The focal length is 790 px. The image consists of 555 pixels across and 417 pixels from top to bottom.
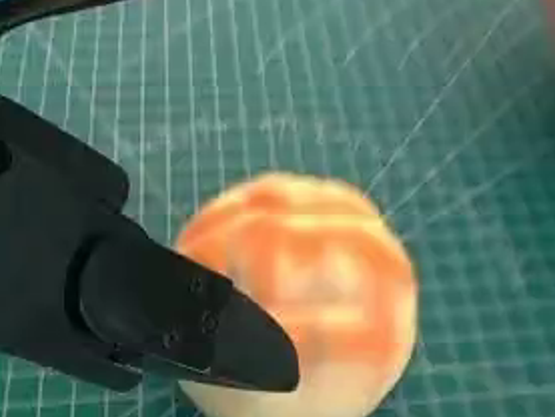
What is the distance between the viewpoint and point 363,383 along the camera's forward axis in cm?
18.0

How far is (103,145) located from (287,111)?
0.07m

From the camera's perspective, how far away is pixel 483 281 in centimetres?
26.7

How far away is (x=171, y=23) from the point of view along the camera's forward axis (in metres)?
0.34

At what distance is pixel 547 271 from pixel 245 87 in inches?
5.35

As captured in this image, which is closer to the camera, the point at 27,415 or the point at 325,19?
the point at 27,415

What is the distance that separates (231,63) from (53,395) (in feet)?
0.50

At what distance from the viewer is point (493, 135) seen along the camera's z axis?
0.31 metres

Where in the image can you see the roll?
(299,303)

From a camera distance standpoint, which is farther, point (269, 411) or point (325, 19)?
point (325, 19)

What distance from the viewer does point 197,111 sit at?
307mm

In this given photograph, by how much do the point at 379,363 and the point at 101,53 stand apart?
0.20 meters

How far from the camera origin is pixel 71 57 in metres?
0.32

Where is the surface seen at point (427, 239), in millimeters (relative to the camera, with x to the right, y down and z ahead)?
(53, 11, 276)

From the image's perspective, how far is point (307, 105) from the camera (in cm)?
31.3

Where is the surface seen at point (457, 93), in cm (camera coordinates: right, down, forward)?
(7.5, -4.8, 32.2)

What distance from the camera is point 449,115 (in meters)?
0.31
